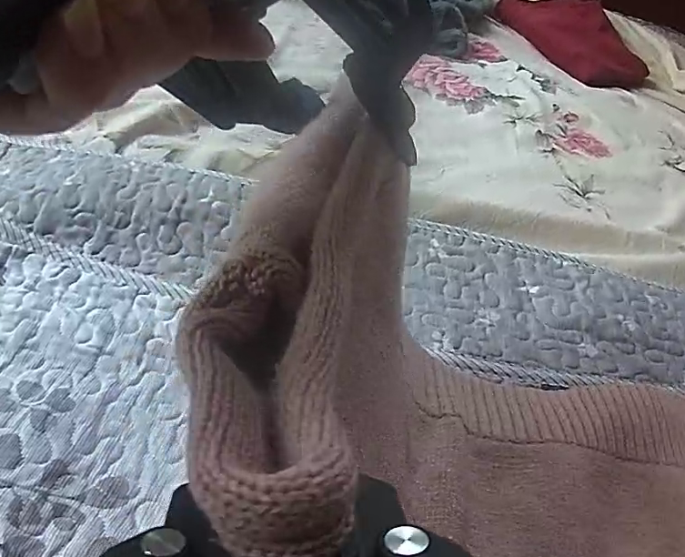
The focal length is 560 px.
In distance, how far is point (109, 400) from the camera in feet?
1.076

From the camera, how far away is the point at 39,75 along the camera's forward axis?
100 millimetres

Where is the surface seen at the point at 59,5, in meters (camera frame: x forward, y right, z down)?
(0.090, -0.054, -0.054)

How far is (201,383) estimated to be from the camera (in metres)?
0.097

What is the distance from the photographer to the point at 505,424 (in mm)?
345

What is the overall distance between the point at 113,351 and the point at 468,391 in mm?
248

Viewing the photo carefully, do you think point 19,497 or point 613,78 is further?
point 613,78

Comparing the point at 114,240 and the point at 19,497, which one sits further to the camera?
the point at 114,240

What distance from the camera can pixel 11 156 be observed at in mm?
493

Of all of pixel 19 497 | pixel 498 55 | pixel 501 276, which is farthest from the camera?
pixel 498 55

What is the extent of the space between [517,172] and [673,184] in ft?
0.921

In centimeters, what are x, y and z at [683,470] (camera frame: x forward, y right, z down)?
(31.9, 24.0, 12.8)

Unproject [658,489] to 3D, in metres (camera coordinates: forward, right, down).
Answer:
(0.308, 0.212, 0.135)

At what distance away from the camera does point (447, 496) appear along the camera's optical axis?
297 mm

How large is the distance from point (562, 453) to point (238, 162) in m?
0.407

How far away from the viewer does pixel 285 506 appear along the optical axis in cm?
7.6

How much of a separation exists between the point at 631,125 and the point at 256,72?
838 mm

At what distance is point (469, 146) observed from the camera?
0.701 m

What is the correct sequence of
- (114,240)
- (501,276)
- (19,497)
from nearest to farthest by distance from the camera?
(19,497) < (114,240) < (501,276)

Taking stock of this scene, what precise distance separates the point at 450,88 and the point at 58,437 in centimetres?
74.9

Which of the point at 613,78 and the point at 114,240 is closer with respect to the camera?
the point at 114,240

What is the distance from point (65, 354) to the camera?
349 mm
